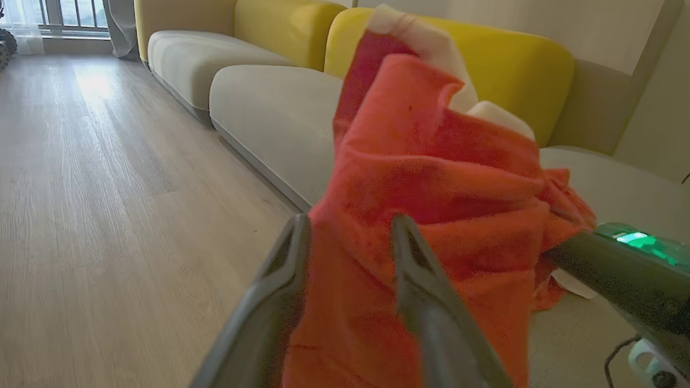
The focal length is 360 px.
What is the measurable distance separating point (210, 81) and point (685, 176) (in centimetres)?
197.4

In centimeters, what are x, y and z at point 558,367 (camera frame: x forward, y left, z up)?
(37.8, -23.2, -18.9)

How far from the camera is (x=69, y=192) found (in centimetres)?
117.4

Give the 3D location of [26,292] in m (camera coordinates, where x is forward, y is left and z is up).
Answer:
(0.802, 0.714, -0.221)

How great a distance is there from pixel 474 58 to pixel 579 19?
399 millimetres

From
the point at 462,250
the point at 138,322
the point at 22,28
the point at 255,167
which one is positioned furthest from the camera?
the point at 22,28

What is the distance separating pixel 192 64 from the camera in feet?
5.67

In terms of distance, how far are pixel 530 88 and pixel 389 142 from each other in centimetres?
114.2

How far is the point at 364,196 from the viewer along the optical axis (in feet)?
0.42

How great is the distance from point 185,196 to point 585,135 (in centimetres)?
142.0

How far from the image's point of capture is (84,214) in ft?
3.54

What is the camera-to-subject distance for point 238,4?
8.458 feet

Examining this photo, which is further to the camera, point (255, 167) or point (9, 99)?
point (9, 99)

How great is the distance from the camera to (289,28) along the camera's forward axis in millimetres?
2026

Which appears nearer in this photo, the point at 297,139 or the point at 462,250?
the point at 462,250

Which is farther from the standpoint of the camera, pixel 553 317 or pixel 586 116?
pixel 586 116

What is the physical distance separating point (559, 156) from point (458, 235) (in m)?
1.05

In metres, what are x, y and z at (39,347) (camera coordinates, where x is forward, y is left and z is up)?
(0.693, 0.592, -0.298)

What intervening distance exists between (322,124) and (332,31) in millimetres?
963

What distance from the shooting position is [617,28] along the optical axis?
1074 millimetres

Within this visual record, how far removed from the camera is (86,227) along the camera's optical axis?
1.03 meters

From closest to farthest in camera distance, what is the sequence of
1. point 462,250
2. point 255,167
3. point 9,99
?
point 462,250, point 255,167, point 9,99

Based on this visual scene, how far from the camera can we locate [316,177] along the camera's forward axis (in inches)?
40.38
